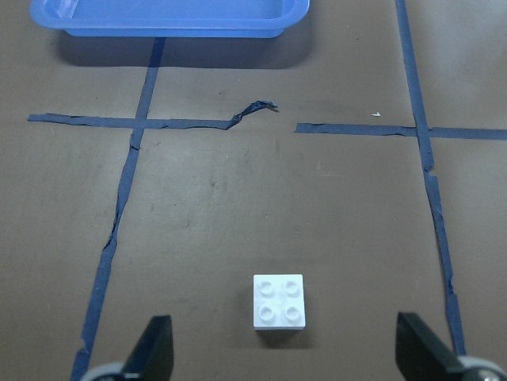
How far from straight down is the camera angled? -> approx. 26°
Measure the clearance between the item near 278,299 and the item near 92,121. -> approx. 134 mm
